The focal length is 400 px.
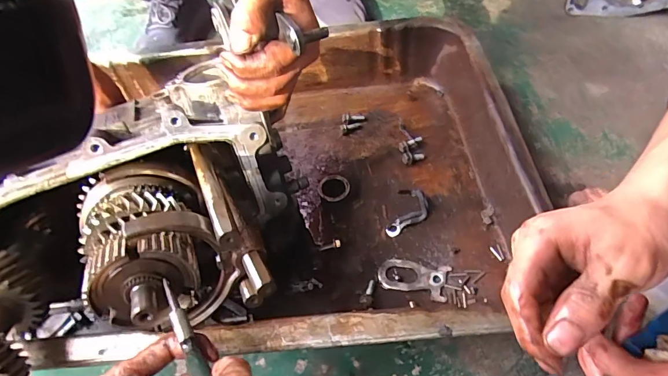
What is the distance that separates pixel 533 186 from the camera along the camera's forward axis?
1.223ft

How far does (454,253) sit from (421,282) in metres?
0.051

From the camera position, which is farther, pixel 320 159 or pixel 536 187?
pixel 320 159

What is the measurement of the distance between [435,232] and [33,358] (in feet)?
1.288

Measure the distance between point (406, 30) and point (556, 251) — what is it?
0.429m

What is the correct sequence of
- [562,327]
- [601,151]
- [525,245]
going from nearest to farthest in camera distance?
[562,327] → [525,245] → [601,151]

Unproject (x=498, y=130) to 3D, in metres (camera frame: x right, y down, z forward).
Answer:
(0.173, -0.061, 0.424)

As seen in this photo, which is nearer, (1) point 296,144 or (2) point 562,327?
(2) point 562,327

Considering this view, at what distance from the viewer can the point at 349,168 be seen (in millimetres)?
543

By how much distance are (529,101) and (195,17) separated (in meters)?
0.640

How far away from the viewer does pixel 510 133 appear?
416mm

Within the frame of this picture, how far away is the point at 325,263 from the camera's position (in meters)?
0.461

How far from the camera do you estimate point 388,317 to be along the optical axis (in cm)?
31.2

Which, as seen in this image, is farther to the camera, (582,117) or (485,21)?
(485,21)

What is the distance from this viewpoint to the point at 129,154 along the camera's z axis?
1.102 ft

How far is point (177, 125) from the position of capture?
1.118 ft

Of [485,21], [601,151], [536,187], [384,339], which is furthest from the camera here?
[485,21]

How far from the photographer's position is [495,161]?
42.7 centimetres

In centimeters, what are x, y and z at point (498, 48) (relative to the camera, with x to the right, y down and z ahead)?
(29.7, -25.2, 72.5)

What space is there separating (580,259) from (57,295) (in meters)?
0.429

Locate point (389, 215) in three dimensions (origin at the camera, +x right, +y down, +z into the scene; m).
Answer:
(0.067, 0.033, 0.489)

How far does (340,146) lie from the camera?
1.871 feet

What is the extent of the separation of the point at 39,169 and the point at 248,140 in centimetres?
17.0
